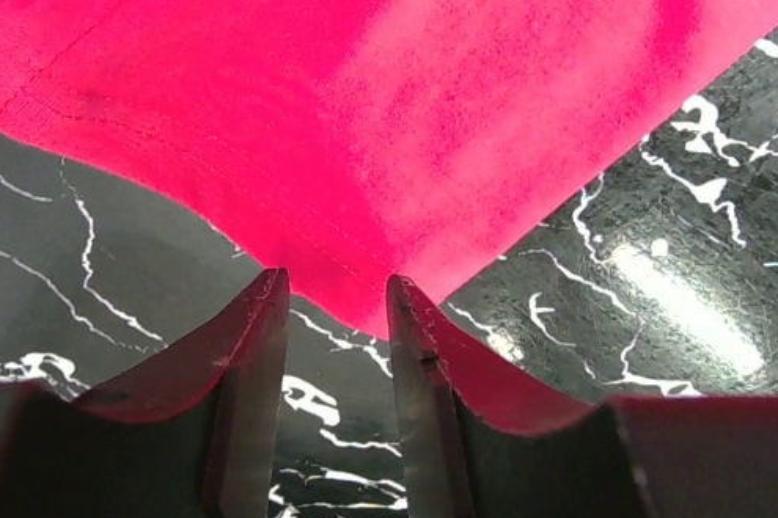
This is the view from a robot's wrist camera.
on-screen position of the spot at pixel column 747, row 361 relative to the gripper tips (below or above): below
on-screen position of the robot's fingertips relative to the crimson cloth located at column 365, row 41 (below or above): below
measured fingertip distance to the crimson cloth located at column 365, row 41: 58 millimetres
